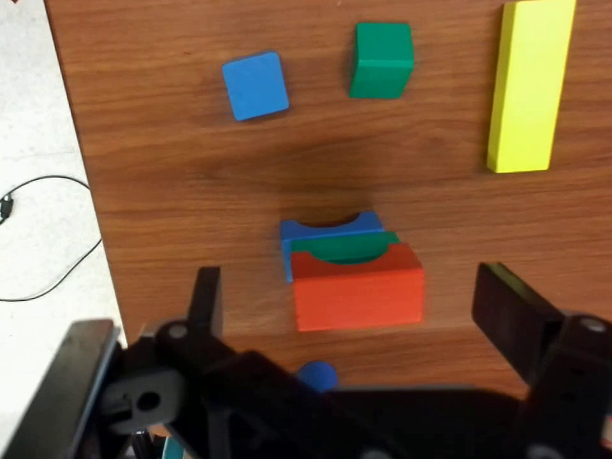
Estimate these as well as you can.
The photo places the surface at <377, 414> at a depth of 3.5 inches.
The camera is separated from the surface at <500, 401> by 3.8 inches.
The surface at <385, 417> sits 3.5 inches from the camera.
